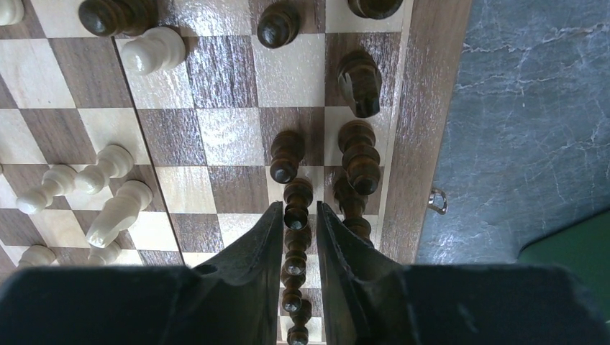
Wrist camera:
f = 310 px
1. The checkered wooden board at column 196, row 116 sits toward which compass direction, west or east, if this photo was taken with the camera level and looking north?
west
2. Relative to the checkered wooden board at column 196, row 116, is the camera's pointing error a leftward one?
no
